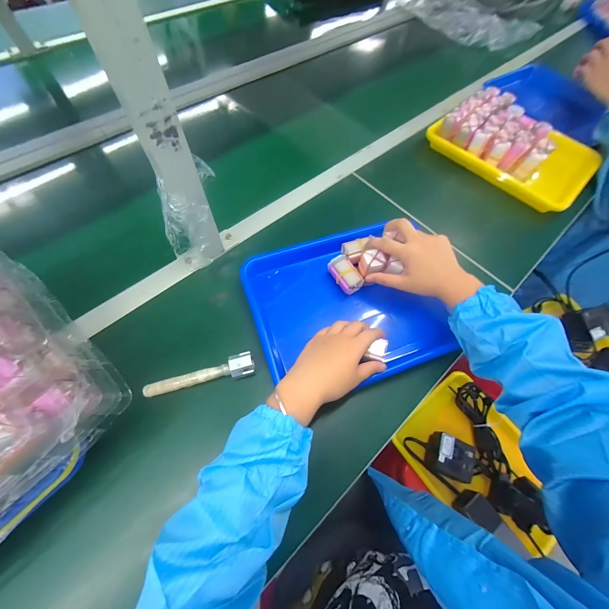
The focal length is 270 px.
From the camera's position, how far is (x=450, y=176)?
0.623m

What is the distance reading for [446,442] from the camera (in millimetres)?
560

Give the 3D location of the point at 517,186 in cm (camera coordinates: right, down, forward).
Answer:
(45.1, -25.0, 56.4)

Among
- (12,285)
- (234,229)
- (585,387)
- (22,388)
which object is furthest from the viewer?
(234,229)

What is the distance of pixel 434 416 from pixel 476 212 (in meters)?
0.495

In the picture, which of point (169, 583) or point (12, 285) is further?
point (12, 285)

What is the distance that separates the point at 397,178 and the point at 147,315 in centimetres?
59.8

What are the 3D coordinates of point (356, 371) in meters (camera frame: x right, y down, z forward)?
(0.063, 0.082, 0.325)

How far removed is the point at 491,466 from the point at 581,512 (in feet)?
1.422

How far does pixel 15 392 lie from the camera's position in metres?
0.227

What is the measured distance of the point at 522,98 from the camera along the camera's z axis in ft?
2.638

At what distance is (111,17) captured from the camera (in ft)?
0.663

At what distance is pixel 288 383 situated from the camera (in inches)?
11.63

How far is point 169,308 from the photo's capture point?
1.412 ft

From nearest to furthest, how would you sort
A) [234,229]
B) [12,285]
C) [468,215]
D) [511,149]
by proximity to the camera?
[12,285] < [234,229] < [511,149] < [468,215]

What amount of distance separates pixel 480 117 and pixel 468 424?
68.4 centimetres

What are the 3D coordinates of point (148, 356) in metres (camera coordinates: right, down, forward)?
(-0.221, 0.074, 0.379)

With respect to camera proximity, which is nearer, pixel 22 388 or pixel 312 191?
pixel 22 388

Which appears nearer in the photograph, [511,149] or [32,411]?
[32,411]

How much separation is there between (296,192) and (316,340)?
357 millimetres

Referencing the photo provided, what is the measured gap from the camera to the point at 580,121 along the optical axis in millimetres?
635

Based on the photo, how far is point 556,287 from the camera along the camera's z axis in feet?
2.422

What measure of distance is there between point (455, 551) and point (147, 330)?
1.420 feet
